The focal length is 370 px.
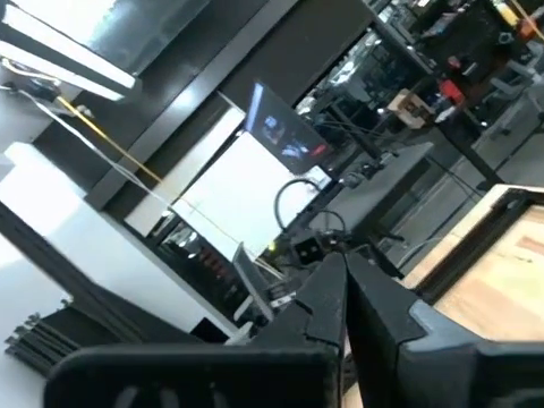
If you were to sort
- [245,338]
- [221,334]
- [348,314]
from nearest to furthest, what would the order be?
[348,314] < [245,338] < [221,334]

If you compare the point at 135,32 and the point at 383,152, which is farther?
the point at 135,32

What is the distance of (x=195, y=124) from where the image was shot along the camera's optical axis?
3425 mm

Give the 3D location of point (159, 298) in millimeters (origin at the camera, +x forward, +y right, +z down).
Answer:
(3451, -1009, 859)

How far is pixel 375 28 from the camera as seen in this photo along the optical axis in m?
3.258

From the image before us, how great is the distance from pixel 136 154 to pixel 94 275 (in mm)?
1119

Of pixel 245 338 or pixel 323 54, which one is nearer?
pixel 245 338

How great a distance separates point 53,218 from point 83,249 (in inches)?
14.58

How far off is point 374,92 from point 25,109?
2.946 m

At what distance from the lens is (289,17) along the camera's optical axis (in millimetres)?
3271

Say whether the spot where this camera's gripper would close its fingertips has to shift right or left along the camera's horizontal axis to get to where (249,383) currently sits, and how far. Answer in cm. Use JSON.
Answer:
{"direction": "left", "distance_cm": 2.4}

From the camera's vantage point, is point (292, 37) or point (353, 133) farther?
point (292, 37)

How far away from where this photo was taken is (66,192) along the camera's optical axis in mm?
3474

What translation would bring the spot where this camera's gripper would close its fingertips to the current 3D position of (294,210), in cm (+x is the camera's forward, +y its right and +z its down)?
(304.8, 17.8, 3.4)

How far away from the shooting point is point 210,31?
328.9 centimetres

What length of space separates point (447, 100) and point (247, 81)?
1.764 m

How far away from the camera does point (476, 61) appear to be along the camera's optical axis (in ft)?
6.642

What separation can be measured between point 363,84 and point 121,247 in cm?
267.4

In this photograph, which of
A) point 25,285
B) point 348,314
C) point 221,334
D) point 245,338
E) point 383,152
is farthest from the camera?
point 221,334

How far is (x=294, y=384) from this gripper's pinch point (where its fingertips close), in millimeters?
75

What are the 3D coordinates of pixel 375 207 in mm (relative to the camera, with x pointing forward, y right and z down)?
(1072, 312, 12)

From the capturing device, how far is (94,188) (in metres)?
3.491

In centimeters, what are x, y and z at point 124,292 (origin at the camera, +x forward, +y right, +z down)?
(337.9, -128.9, 78.4)

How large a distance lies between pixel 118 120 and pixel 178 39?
89.4 cm

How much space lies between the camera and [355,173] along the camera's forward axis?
149.6cm

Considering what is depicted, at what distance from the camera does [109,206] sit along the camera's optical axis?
3577mm

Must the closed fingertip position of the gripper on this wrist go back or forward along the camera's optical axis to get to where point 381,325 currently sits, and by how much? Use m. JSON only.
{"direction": "back", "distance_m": 0.041}
